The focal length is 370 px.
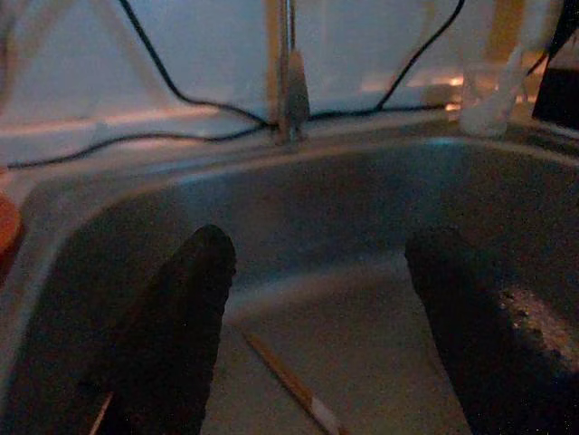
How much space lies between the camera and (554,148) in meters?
0.370

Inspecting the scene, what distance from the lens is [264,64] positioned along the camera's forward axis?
40.6 centimetres

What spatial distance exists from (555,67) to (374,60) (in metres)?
0.203

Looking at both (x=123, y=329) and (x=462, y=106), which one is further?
(x=462, y=106)

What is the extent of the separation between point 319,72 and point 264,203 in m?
0.187

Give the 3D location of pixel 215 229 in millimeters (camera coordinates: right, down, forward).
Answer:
(-20, 4, 99)

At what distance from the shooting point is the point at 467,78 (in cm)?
41.0

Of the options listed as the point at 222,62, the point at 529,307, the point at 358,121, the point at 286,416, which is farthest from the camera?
the point at 358,121

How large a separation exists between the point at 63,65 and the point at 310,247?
0.303 meters

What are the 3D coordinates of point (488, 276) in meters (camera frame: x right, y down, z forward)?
(0.039, 0.012, 0.072)

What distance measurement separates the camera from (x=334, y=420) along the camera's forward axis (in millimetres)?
305

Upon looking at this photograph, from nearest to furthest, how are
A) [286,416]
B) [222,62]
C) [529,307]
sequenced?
[529,307]
[286,416]
[222,62]

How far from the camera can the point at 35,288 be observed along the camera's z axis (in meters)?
0.207

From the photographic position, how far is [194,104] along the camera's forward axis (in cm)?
39.6

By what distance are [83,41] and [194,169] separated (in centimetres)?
15.3

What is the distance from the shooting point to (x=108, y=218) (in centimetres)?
29.1

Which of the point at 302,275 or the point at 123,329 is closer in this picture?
the point at 123,329

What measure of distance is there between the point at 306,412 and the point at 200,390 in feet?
0.915

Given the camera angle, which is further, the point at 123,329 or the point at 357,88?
the point at 357,88

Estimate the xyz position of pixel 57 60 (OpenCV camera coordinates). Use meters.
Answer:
(-0.215, -0.144, 0.336)

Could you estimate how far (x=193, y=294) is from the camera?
0.074 metres

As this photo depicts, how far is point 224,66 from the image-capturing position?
391mm

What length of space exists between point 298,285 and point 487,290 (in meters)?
0.357
